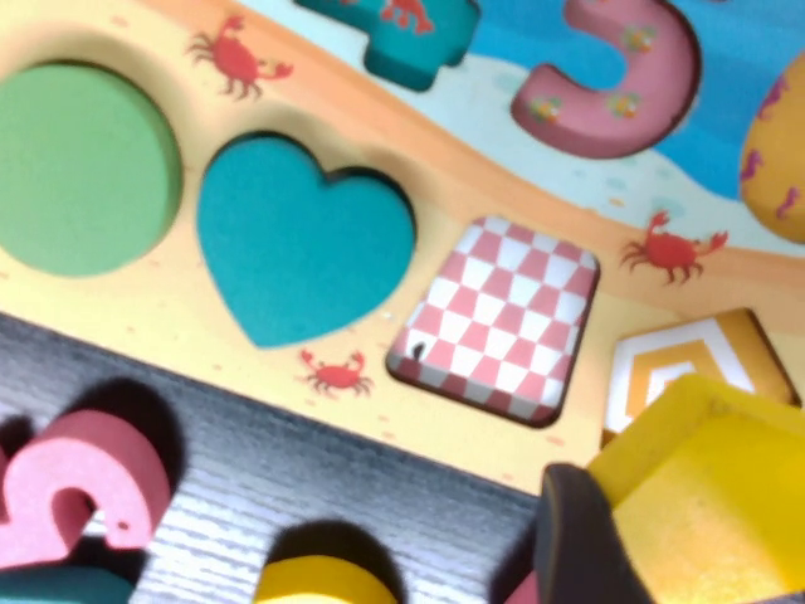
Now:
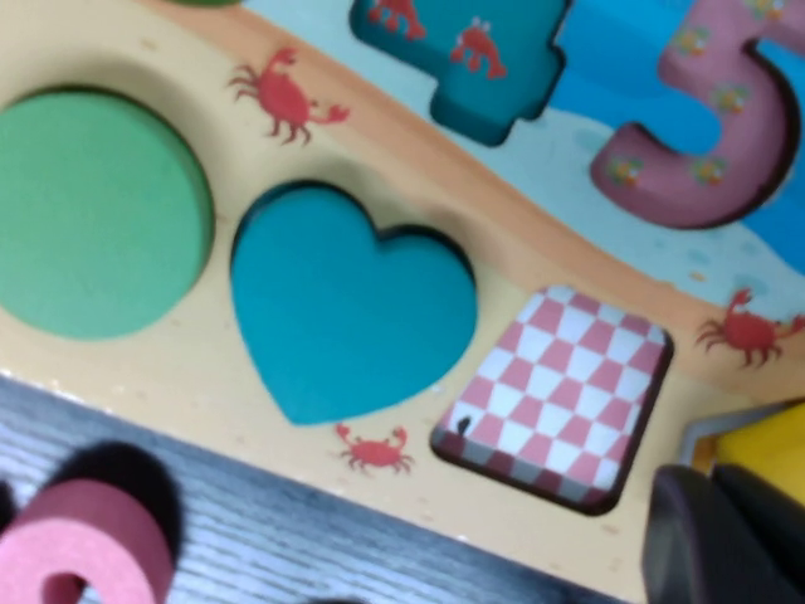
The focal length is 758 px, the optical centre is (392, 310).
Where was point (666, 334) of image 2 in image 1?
[594, 258]
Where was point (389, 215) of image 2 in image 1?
[334, 159]
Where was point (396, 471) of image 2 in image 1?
[358, 392]
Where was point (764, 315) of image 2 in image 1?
[682, 234]
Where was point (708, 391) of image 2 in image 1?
[637, 310]
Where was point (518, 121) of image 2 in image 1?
[442, 68]
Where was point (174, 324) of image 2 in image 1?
[154, 264]
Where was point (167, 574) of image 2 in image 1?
[165, 493]
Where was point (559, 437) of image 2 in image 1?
[506, 359]
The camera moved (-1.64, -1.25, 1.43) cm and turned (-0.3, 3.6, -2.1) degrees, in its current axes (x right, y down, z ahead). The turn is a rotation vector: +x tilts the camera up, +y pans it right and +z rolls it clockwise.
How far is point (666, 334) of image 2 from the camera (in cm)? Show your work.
Match in image 1: (594, 258)
Lens distortion: small
Without the rotation = (594, 258) rotated by (0.3, -3.6, 2.1) degrees = (546, 261)
Disparity in x = 546 - 666 = -120 px
Pixels from centre = 546 - 392 = 154 px
Depth = (focal length * move right - pixels from centre * move ahead) / disparity = (758 * (-1.64) - 154 * 1.43) / (-120) = (-1243.12 - 220.22) / (-120) = -1463.34 / (-120) = 12.2 cm
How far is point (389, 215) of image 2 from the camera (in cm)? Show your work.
Match in image 1: (334, 159)
Lens distortion: small
Without the rotation = (334, 159) rotated by (0.3, -3.6, 2.1) degrees = (291, 151)
Disparity in x = 291 - 389 = -98 px
Pixels from centre = 291 - 392 = -101 px
Depth = (focal length * move right - pixels from centre * move ahead) / disparity = (758 * (-1.64) - (-101) * 1.43) / (-98) = (-1243.12 - (-144.43)) / (-98) = -1098.69 / (-98) = 11.2 cm
